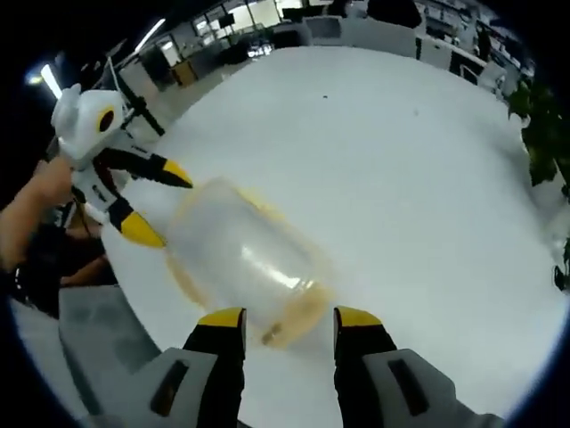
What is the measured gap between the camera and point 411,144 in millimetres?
249

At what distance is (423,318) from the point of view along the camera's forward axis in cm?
14.6

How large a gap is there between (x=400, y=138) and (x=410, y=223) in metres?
0.161

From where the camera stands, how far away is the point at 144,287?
24.7 centimetres

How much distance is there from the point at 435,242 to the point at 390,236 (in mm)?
64

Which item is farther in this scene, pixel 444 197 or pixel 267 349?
pixel 444 197

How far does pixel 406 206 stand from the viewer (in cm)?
20.8

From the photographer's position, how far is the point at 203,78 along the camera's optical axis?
299.7cm

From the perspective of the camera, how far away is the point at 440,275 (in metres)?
0.160

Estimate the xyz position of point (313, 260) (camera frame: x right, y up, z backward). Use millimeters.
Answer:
(29, -46, -208)

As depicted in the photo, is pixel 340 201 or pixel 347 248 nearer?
pixel 347 248

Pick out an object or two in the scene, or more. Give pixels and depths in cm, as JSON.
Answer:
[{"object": "box", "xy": [240, 259], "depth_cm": 22.9}, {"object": "yellow strip", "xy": [298, 324], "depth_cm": 18.0}]

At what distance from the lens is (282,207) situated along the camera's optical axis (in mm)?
249

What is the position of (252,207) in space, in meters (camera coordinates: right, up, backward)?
(-0.050, 0.018, -0.260)

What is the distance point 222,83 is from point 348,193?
727mm

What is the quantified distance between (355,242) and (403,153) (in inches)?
6.77

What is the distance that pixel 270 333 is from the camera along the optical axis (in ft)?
0.595

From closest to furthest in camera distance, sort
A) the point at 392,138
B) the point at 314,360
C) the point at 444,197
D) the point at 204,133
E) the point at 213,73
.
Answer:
the point at 314,360
the point at 444,197
the point at 392,138
the point at 204,133
the point at 213,73
